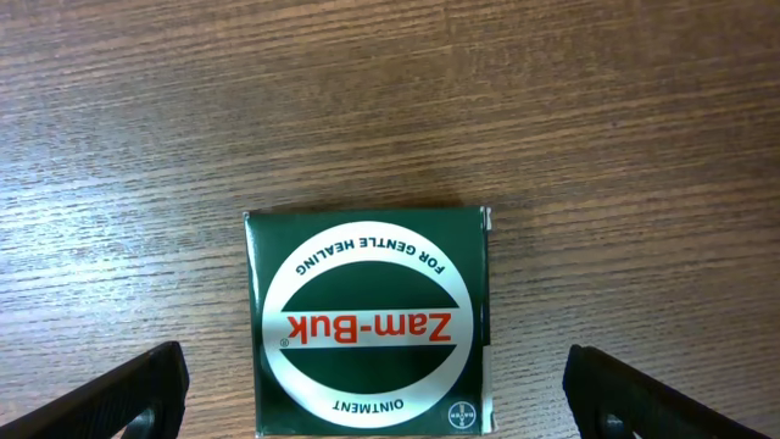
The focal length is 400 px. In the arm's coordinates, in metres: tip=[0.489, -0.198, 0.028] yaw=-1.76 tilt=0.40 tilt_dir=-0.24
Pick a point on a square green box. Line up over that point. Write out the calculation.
Square green box: at (369, 323)
Where the gripper would land: (384, 347)
Error right in the picture: about -0.004 m
Error up in the picture: about 0.006 m
Picture right, in the arm's axes = (cos(yaw), sin(yaw)) = (cos(-1.76), sin(-1.76)) = (-0.188, -0.982)
Picture up, in the arm's axes = (-sin(yaw), cos(yaw)) = (0.982, -0.188)
Move = error right * picture right + error up * picture up = -0.004 * (-0.188, -0.982) + 0.006 * (0.982, -0.188) = (0.007, 0.003) m
Target = tip + move = (0.489, -0.198) + (0.007, 0.003) = (0.496, -0.195) m
Distance to move = sqrt(0.007^2 + 0.003^2) = 0.008 m
Lined up before moving (within 0.02 m)? 0.008 < 0.02, so yes
